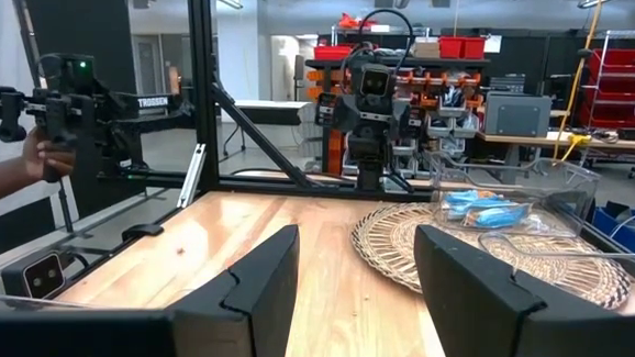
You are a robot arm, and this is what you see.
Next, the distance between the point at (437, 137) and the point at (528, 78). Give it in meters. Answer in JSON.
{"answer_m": 3.02}
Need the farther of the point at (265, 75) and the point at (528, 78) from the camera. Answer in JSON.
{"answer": "point at (265, 75)"}
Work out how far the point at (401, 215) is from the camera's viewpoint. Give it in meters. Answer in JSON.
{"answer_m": 0.67}
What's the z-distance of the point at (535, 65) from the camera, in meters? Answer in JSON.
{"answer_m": 4.41}
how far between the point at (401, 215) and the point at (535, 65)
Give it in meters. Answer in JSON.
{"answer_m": 4.80}
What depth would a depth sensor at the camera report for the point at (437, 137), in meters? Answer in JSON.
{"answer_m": 2.33}
